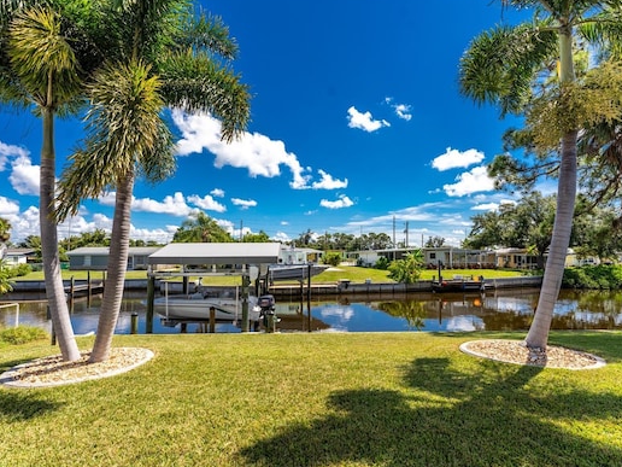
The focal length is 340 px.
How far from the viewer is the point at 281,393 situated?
431 centimetres

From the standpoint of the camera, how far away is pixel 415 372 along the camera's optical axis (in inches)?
202

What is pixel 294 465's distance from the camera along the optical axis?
2.83 m

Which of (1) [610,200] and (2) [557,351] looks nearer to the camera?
(2) [557,351]

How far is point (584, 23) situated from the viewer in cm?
605

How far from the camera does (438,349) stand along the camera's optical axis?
6.46m

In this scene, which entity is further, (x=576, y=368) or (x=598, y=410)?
(x=576, y=368)

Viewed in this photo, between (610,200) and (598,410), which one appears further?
(610,200)

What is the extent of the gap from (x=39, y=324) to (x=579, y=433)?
1897cm

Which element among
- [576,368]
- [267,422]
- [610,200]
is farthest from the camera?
[610,200]

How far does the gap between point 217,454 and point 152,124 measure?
4.14 m

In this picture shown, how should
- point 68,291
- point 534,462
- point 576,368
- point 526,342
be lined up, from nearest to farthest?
point 534,462
point 576,368
point 526,342
point 68,291

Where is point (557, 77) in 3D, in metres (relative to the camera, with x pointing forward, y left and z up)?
(7.35, -5.23, 3.29)

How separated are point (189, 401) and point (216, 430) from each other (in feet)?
2.84

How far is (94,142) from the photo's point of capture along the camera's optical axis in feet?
14.5

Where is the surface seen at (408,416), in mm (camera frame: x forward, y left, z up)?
(3644, -1049, -1990)

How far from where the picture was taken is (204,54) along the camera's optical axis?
19.8 feet

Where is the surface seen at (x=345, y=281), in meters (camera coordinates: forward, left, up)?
(26.92, -2.71, -3.86)

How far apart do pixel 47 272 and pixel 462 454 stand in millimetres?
6072

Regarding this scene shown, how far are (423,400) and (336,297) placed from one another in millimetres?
21358

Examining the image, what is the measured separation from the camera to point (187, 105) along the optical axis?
6.26 metres

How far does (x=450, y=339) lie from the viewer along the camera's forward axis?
25.0 ft

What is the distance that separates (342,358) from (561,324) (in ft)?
47.9
